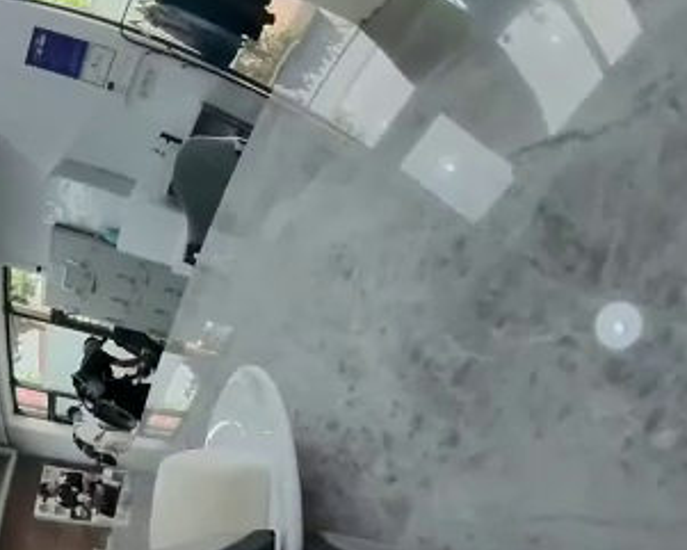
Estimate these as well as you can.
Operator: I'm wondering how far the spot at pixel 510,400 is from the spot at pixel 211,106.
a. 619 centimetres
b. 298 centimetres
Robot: b
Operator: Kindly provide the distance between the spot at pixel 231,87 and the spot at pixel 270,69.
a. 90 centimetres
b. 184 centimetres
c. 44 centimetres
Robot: c
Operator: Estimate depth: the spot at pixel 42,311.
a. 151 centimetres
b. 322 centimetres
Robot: b
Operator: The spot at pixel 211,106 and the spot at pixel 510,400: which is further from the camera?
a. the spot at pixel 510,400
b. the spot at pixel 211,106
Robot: b
